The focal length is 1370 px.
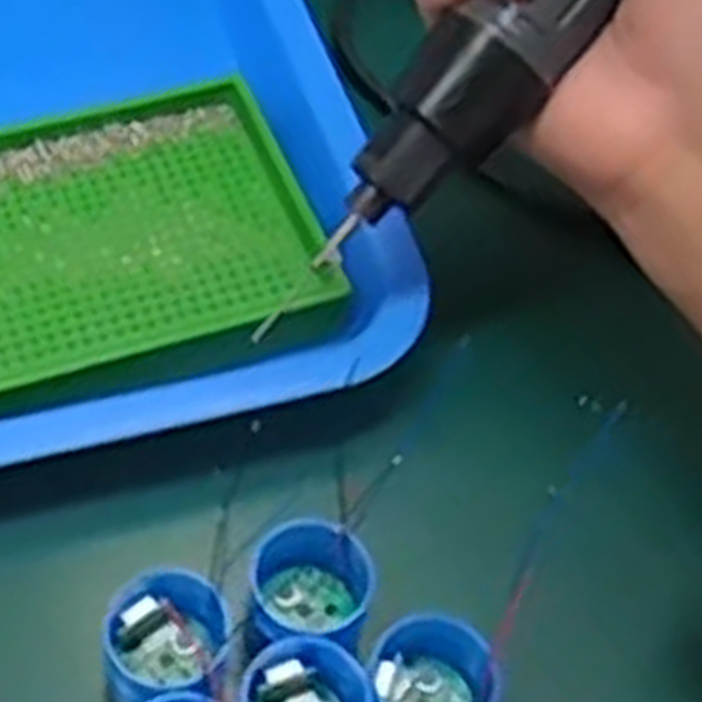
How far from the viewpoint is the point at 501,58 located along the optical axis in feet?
1.09

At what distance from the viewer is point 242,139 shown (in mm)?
420

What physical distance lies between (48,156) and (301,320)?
0.315 ft

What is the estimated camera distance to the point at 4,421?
0.36m

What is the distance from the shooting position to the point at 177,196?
407 millimetres

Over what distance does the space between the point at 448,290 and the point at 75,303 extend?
123mm

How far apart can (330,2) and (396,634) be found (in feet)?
0.85

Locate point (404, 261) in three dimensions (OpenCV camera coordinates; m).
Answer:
(0.015, -0.026, 0.388)

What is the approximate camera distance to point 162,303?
1.257 ft

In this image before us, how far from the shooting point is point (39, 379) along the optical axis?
36.7cm

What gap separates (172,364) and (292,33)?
0.13 metres

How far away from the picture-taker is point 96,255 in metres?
0.39

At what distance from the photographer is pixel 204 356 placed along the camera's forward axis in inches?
14.84

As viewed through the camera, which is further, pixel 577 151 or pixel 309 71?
pixel 309 71

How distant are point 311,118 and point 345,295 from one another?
2.58 inches

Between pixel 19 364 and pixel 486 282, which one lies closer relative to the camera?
pixel 19 364

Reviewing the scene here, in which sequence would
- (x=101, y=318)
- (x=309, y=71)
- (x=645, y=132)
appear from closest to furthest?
(x=645, y=132), (x=101, y=318), (x=309, y=71)

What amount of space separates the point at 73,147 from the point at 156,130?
0.087ft

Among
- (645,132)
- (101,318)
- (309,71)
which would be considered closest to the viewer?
(645,132)

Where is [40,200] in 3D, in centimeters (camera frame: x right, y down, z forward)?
(-9.2, -4.5, 40.0)

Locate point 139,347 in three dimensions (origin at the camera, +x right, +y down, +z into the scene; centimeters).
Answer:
(-5.8, -0.1, 37.5)

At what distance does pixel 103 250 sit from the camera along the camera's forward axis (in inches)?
15.44

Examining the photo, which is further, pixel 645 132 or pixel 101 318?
pixel 101 318
